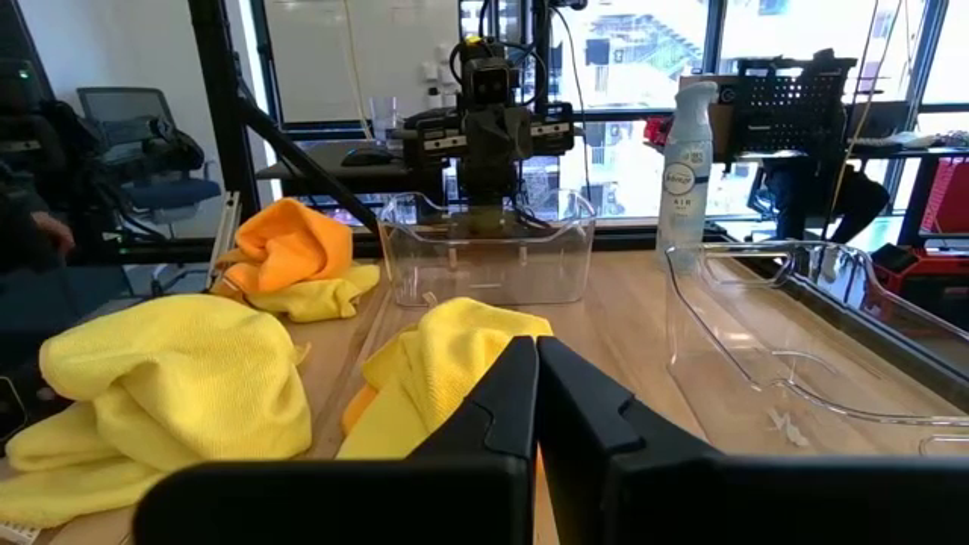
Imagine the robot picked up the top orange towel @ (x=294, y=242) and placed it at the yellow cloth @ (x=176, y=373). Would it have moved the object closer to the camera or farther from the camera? Closer.
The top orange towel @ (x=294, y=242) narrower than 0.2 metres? Yes.
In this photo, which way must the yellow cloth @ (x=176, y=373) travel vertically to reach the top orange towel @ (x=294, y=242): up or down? Up.
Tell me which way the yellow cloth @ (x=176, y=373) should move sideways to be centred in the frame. Right.
